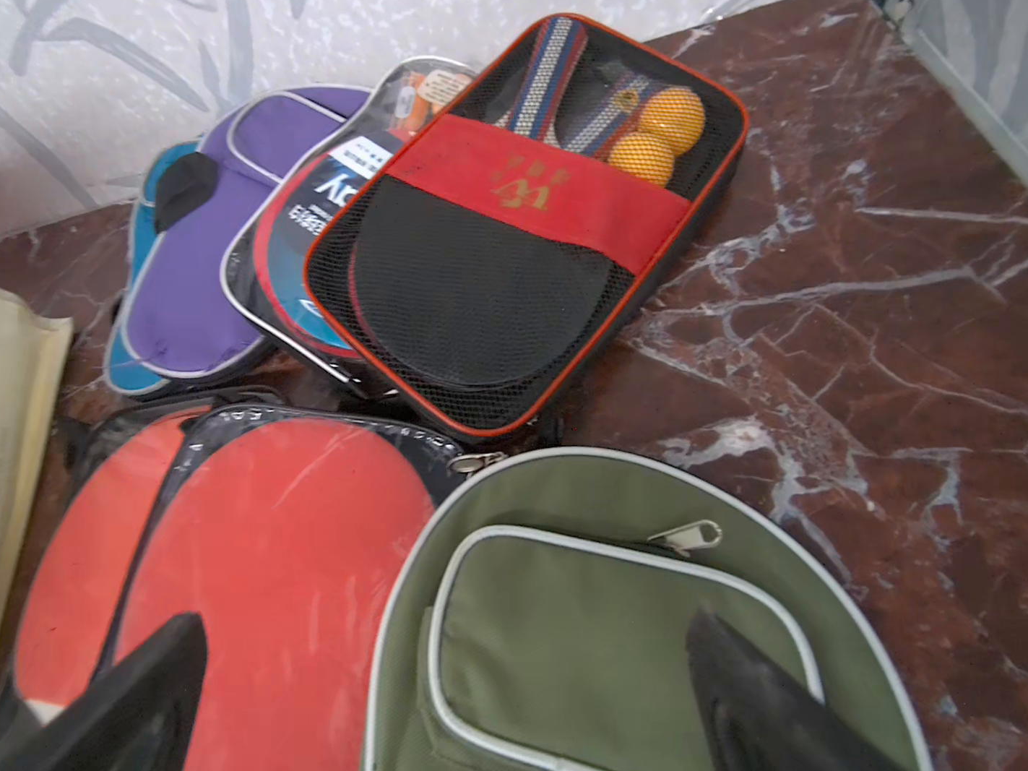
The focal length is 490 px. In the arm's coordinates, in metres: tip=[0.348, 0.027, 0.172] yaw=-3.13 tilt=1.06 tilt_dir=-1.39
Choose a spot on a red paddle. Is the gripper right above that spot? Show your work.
Red paddle: at (284, 534)
Where the gripper would land: (530, 664)
Error right in the picture ≈ -0.118 m
Error up in the picture ≈ 0.053 m
Picture right, in the arm's axes = (cos(yaw), sin(yaw)) = (cos(-3.13), sin(-3.13)) = (-1.000, -0.012)
Picture up, in the arm's axes = (-sin(yaw), cos(yaw)) = (0.012, -1.000)
Move = error right × picture right + error up × picture up = -0.118 × (-1.000, -0.012) + 0.053 × (0.012, -1.000) = (0.119, -0.052) m
New position = tip + move = (0.348, 0.027) + (0.119, -0.052) = (0.467, -0.025) m
Distance to move = √(0.119² + (-0.052)²) = 0.130 m
Lined up (within 0.02 m)? 0.130 ≥ 0.02, so no
